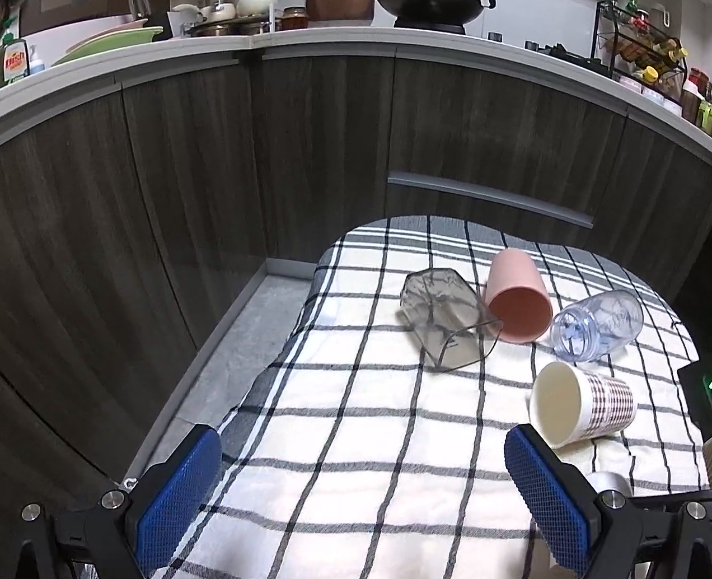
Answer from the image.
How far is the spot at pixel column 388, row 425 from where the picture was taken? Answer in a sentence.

In this image, the depth of the spot at pixel column 388, row 425 is roughly 26.6 cm.

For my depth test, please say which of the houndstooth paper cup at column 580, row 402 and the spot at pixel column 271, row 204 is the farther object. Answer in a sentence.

As for the houndstooth paper cup at column 580, row 402 and the spot at pixel column 271, row 204, the farther away is the spot at pixel column 271, row 204.

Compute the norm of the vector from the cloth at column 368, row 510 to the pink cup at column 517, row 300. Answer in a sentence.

The cloth at column 368, row 510 and the pink cup at column 517, row 300 sit about 24.8 cm from each other.

